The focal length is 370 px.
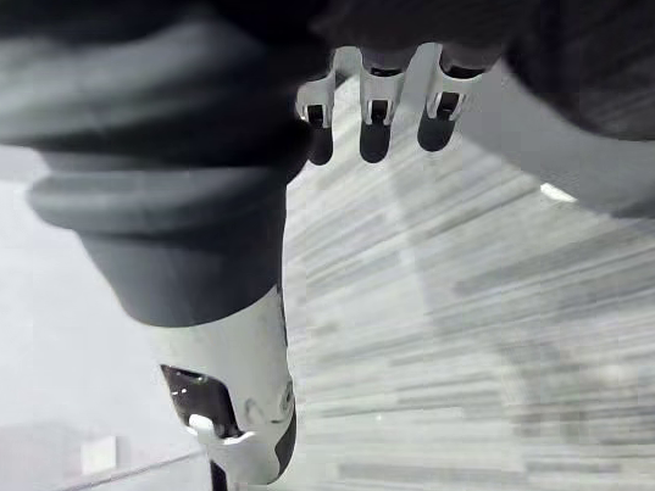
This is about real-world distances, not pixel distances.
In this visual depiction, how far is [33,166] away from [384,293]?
1.052 metres

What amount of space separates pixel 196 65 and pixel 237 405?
54mm

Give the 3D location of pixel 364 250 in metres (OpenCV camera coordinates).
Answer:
(0.084, 0.011, 0.848)

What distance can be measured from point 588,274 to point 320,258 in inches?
22.98

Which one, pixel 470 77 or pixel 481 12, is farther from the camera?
pixel 470 77

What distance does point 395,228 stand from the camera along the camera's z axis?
0.788 metres

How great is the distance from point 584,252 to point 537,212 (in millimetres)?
92

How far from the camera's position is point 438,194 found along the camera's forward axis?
721 mm

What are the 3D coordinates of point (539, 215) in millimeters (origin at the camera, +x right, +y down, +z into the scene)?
(338, -49, 578)

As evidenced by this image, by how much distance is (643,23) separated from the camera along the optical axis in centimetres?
12.0

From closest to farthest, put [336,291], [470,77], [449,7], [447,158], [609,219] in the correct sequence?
1. [449,7]
2. [470,77]
3. [609,219]
4. [447,158]
5. [336,291]

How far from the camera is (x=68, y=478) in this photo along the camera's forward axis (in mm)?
987

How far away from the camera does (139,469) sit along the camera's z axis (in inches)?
43.22

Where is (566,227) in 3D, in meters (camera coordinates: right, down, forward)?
(0.362, -0.028, 0.549)

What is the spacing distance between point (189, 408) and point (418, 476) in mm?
760

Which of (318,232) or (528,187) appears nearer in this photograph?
(528,187)

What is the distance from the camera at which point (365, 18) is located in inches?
2.52

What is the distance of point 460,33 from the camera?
0.246 feet

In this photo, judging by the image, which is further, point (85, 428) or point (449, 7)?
point (85, 428)

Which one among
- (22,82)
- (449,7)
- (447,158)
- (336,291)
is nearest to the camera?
(22,82)

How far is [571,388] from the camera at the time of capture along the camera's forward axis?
521 millimetres

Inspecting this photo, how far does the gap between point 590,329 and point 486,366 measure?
16.8cm

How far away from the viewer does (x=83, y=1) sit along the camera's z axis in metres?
0.039
